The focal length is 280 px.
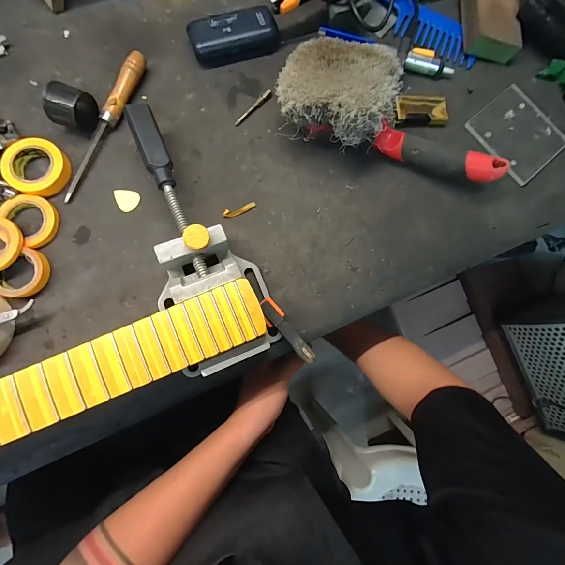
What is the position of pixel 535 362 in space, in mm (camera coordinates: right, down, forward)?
(591, 187, 658)

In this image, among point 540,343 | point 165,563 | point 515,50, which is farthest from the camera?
point 540,343

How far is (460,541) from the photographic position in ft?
0.661

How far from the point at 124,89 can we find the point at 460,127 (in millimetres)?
425

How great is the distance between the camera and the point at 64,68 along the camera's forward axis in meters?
0.337

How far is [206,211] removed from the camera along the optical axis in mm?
328

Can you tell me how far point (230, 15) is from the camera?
342mm

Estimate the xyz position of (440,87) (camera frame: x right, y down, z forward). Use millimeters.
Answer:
(216, -267, 386)

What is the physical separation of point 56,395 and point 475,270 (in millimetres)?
837

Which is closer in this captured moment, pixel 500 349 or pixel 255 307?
pixel 255 307

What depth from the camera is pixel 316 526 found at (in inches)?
9.56

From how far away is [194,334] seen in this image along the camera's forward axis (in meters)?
0.250

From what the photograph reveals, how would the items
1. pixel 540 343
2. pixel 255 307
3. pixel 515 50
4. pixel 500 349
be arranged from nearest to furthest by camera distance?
1. pixel 255 307
2. pixel 515 50
3. pixel 540 343
4. pixel 500 349

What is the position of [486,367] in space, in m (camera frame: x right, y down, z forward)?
(0.558, 0.232, 0.768)

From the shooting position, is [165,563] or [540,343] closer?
[165,563]

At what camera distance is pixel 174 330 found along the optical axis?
248 mm

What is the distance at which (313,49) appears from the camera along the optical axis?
29.8 cm

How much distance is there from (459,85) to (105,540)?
69.8cm

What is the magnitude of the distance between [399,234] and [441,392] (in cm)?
21.6

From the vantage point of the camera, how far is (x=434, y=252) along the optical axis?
347 mm

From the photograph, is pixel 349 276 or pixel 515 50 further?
pixel 515 50

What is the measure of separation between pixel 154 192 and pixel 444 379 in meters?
0.444

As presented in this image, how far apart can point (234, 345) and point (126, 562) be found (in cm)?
25.5
